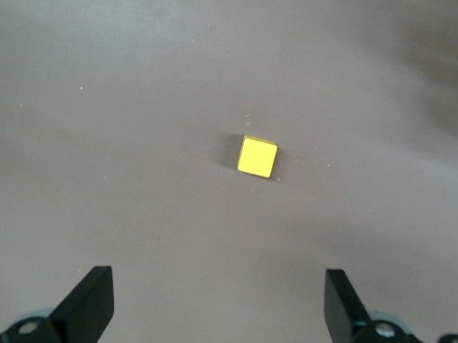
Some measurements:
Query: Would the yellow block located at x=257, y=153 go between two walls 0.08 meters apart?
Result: Yes
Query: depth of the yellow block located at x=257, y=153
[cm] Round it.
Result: 53
